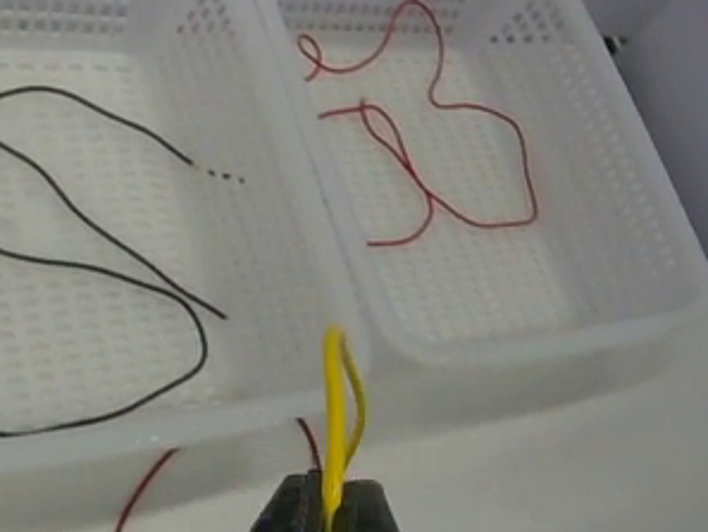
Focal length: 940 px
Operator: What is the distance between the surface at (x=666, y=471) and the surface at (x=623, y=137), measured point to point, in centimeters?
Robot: I get 24.5 centimeters.
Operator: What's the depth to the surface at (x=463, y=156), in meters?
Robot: I'd estimate 0.741 meters.
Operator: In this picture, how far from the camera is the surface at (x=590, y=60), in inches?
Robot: Approximately 27.9 inches.
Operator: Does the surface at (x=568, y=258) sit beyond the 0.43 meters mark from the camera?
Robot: yes
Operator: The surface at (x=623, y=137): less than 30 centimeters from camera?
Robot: no
